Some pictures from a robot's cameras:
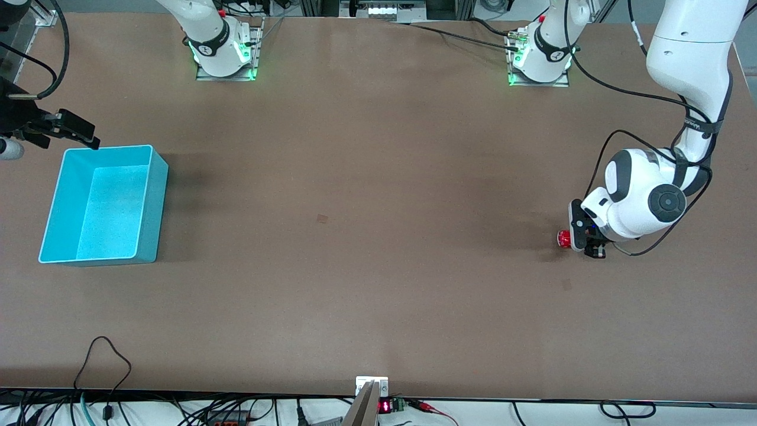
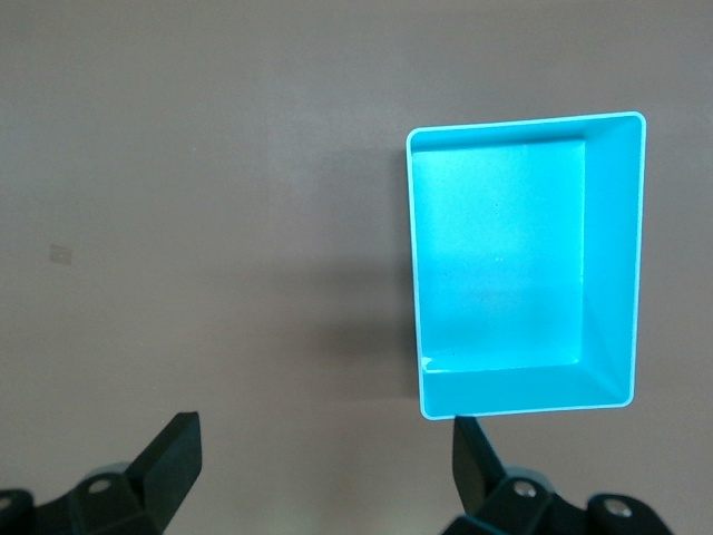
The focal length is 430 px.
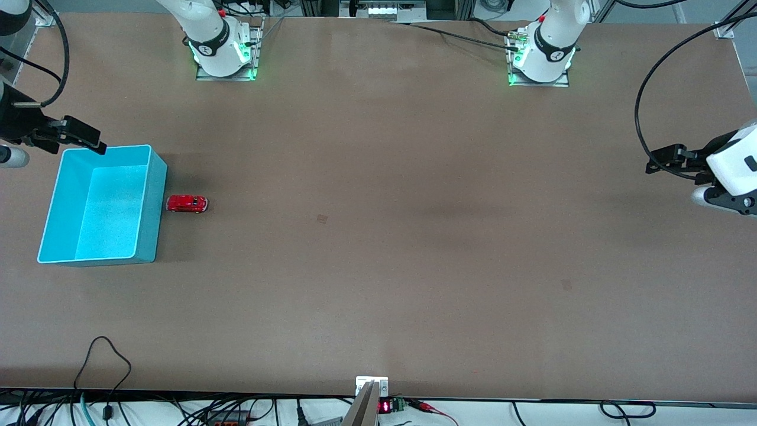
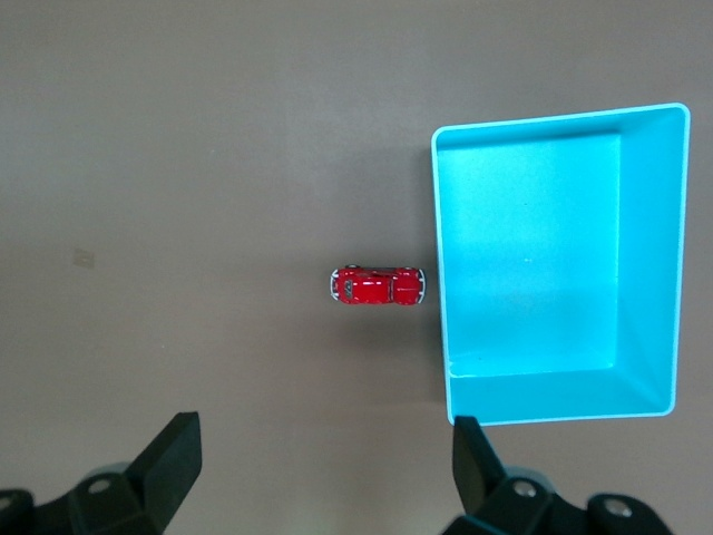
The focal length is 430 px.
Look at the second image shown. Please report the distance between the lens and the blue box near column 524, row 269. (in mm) 555
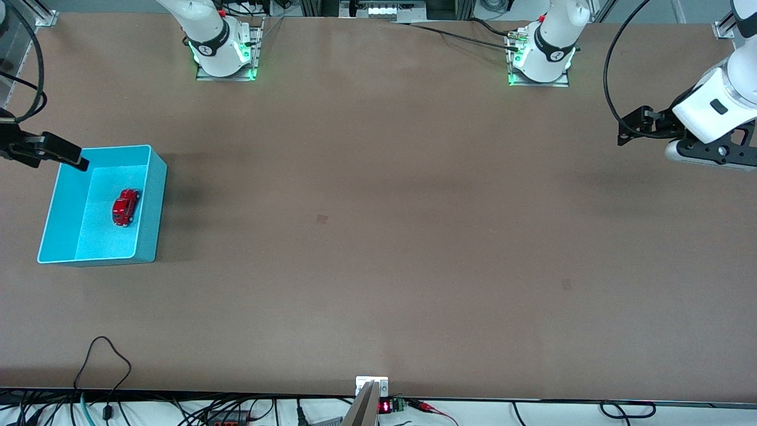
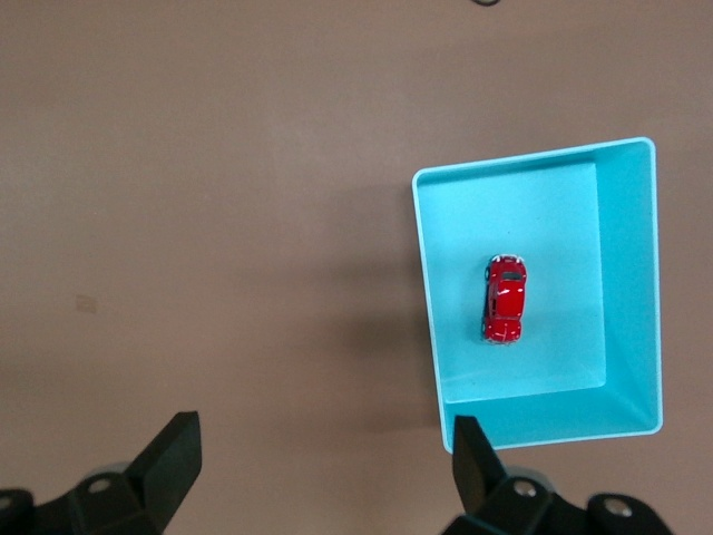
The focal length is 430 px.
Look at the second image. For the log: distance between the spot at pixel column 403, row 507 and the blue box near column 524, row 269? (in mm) 382
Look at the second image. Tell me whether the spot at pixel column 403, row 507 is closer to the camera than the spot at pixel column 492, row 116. nope
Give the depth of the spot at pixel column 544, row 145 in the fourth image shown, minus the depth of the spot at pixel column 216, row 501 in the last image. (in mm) -119
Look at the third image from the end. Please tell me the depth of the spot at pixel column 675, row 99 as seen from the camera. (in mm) 487
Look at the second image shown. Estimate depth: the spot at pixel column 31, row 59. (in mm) 516
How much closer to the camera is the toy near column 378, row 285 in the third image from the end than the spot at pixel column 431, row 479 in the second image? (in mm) 102
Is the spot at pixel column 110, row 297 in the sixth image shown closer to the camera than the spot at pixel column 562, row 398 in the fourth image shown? nope
